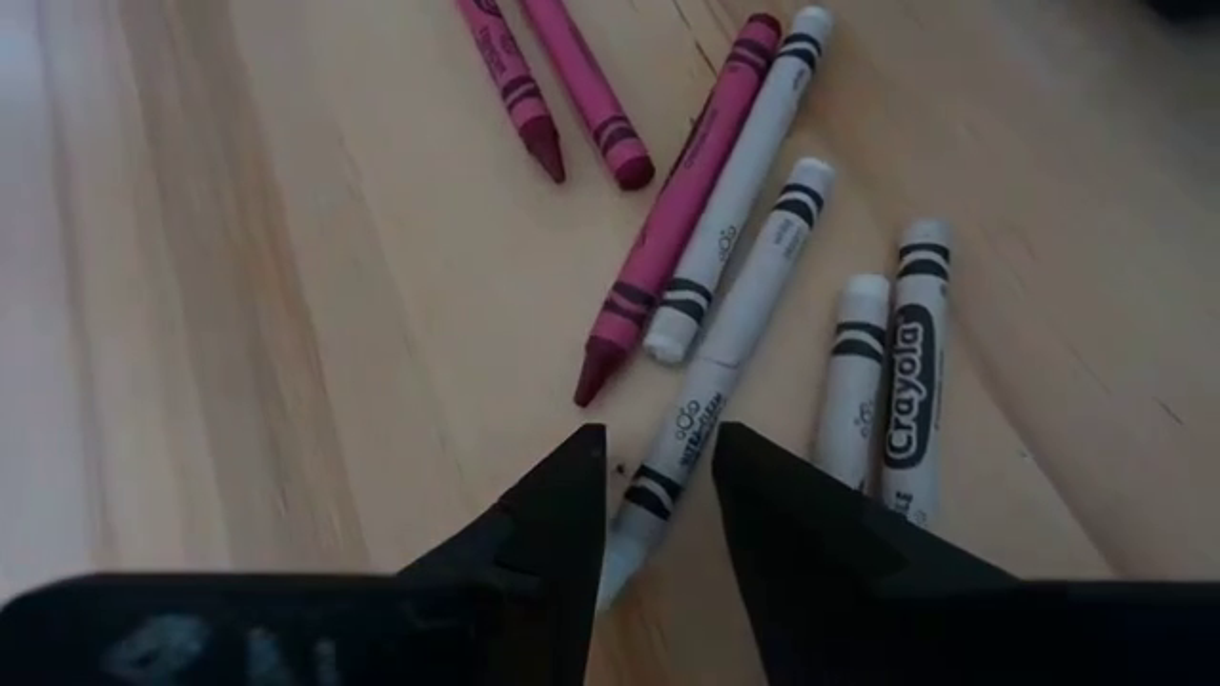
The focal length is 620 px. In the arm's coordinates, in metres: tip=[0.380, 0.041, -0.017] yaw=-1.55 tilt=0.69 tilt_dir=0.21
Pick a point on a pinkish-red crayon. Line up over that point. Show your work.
Pinkish-red crayon: pixel (630, 305)
Going straight down, the gripper lands at: (671, 456)
Offset right in the picture: about -0.004 m
Offset up in the picture: about 0.020 m
Picture right, in the arm's axes = (cos(yaw), sin(yaw)) = (cos(-1.55), sin(-1.55)) = (0.021, -1.000)
Picture up, in the arm's axes = (-sin(yaw), cos(yaw)) = (1.000, 0.021)
Move = offset right * picture right + offset up * picture up = -0.004 * (0.021, -1.000) + 0.020 * (1.000, 0.021) = (0.020, 0.004) m
Target = tip + move = (0.380, 0.041) + (0.020, 0.004) = (0.400, 0.045) m
Length of the move = sqrt(0.020^2 + 0.004^2) = 0.02040 m
Lined up before moving (within 0.02 m)? 0.02040 >= 0.02, so no
